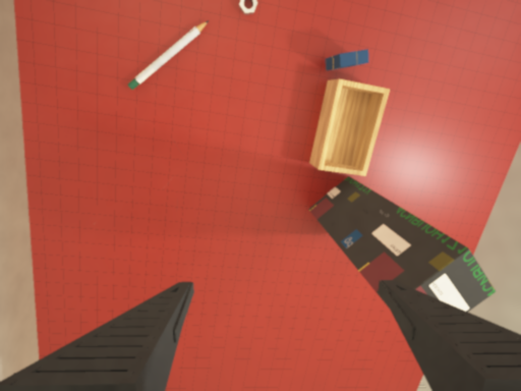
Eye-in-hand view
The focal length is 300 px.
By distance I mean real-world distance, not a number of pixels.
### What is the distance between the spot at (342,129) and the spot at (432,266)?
~24 cm.

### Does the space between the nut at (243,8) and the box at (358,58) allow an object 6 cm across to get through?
Yes.

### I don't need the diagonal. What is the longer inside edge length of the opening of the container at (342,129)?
~10 cm.

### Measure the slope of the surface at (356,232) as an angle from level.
~90°.

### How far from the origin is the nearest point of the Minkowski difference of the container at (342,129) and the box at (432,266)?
~1 cm.

